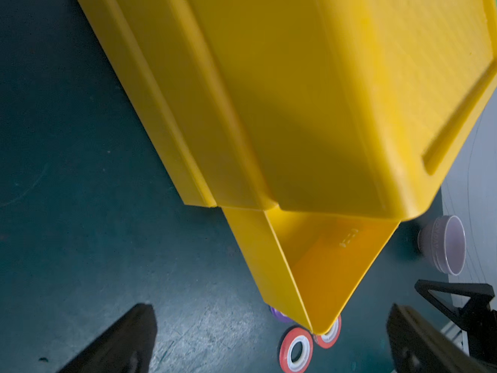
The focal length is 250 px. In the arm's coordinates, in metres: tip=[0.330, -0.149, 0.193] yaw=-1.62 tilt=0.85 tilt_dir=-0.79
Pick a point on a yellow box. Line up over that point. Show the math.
Yellow box: at (310, 76)
Where the gripper would land: (157, 255)
Error right in the picture ≈ -0.005 m, ignoring height (the point only appears right of the landing spot because of the viewpoint)
Error up in the picture ≈ 0.079 m
Picture right, in the arm's axes = (cos(yaw), sin(yaw)) = (cos(-1.62), sin(-1.62)) = (-0.049, -0.999)
Picture up, in the arm's axes = (-sin(yaw), cos(yaw)) = (0.999, -0.049)
Move = error right · picture right + error up · picture up = -0.005 · (-0.049, -0.999) + 0.079 · (0.999, -0.049) = (0.079, 0.001) m
New position = tip + move = (0.330, -0.149) + (0.079, 0.001) = (0.409, -0.148) m
Length of the move = √(0.079² + 0.001²) = 0.079 m
Lined up to begin with (within 0.02 m)? 0.079 ≥ 0.02, so no
